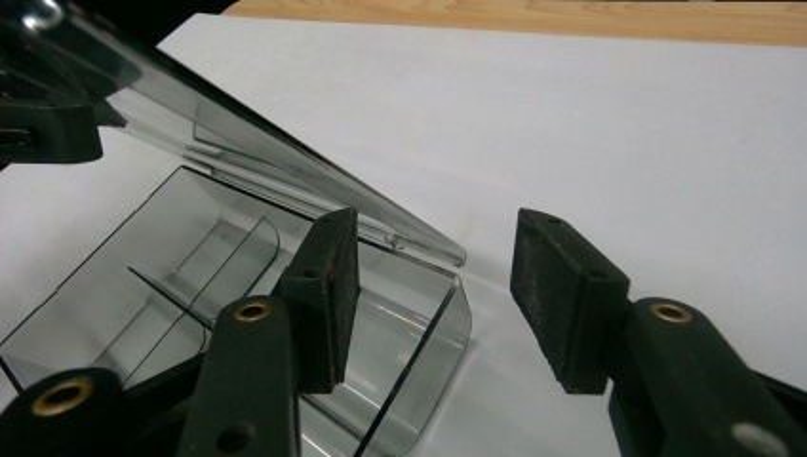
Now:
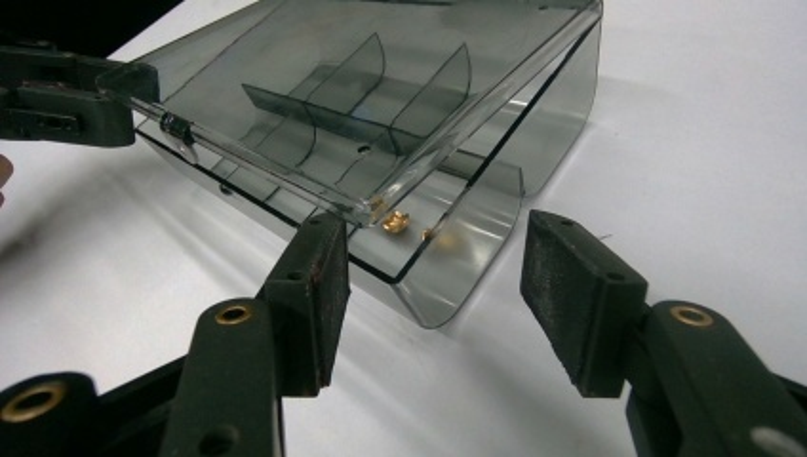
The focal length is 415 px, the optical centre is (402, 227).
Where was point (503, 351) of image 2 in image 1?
out of view
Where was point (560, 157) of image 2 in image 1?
[439, 395]
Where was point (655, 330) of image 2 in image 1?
on the gripper
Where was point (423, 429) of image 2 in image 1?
out of view
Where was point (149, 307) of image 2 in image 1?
out of view
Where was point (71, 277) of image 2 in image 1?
out of view
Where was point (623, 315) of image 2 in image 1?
on the gripper
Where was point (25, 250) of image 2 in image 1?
out of view
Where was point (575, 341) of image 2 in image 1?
on the gripper
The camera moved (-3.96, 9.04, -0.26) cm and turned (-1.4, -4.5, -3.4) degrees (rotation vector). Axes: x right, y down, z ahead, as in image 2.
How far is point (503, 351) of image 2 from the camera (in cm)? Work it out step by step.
Match in image 1: out of view, so can't triangulate
Depth by eye ≈ 13.3 cm
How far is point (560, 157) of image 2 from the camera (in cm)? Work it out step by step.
Match in image 1: (439, 395)
Lens distortion: small
Corrected for the turn = (439, 395) rotated by (1.4, 4.5, 3.4) degrees = (462, 388)
Disparity in y = 388 − 157 = 231 px
Pixels from centre = 388 − 227 = 161 px
Depth = (focal length × move down − pixels from centre × move ahead) / disparity = (415 × 9.04 − 161 × (-0.26)) / 231 = (3751.6 − (-41.86)) / 231 = 3793.46 / 231 = 16.4 cm
